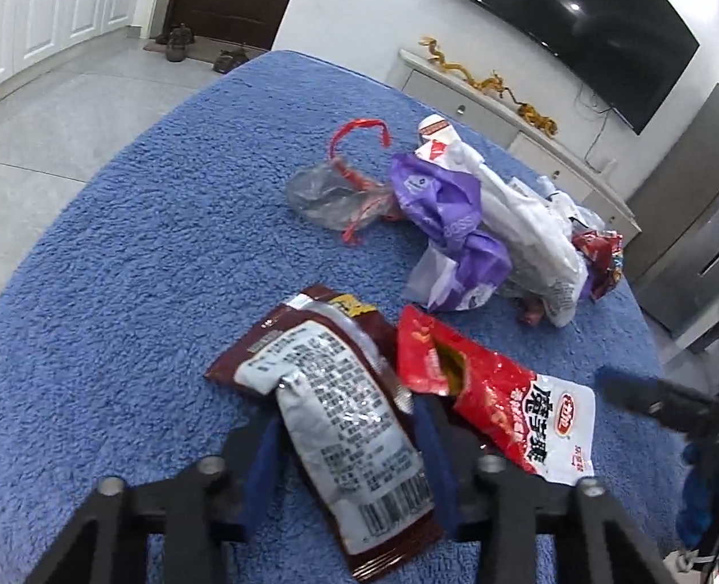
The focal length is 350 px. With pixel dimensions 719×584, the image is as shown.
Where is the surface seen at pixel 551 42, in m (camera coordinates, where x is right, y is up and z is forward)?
(0.957, 1.251, 1.208)

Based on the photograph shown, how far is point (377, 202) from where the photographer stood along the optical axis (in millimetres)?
204

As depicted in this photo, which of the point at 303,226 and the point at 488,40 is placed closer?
the point at 303,226

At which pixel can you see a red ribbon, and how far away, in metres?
(360, 179), 0.212 metres

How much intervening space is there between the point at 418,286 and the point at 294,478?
110 mm

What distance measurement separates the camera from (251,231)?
179 millimetres

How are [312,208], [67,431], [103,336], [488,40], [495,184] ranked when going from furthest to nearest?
[488,40] → [312,208] → [495,184] → [103,336] → [67,431]

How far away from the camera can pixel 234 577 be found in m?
0.079

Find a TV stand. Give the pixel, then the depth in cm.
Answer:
(504, 112), 135.2 cm

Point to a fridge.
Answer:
(715,207)

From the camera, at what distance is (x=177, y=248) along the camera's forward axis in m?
0.151

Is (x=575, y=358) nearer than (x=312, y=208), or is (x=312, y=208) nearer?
(x=312, y=208)

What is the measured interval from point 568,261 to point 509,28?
1.777 m

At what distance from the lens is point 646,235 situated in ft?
5.486

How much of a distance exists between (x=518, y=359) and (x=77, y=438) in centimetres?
24.0

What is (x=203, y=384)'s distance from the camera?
11.8 cm

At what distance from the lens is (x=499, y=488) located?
64 mm

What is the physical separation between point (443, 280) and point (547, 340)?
13.5 centimetres

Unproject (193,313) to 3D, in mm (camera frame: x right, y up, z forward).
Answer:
(-70, -8, 135)

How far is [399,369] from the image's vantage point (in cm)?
11.9

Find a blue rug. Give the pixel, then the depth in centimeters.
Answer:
(118, 277), 12.7 centimeters
